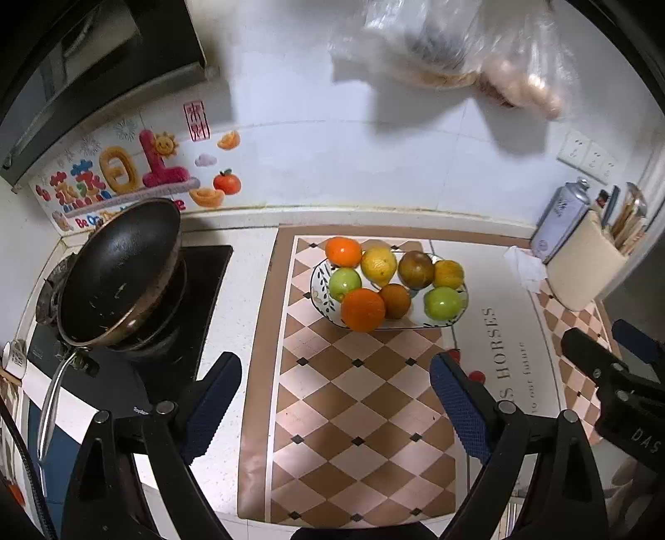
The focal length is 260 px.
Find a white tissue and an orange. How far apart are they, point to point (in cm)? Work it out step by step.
White tissue: pixel (527, 268), depth ≈ 46.0 cm
Orange: pixel (363, 308), depth ≈ 34.0 cm
Difference in the image plane ≈ 40.8 cm
Depth difference = 46.0 - 34.0 = 12.0 cm
Total distance = sqrt(difference in the image plane^2 + depth difference^2) = sqrt(40.8^2 + 12.0^2) = 42.5 cm
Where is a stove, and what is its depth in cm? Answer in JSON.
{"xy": [130, 381], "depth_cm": 31.8}
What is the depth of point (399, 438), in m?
0.297
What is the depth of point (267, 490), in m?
0.249
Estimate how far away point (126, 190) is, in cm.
43.3
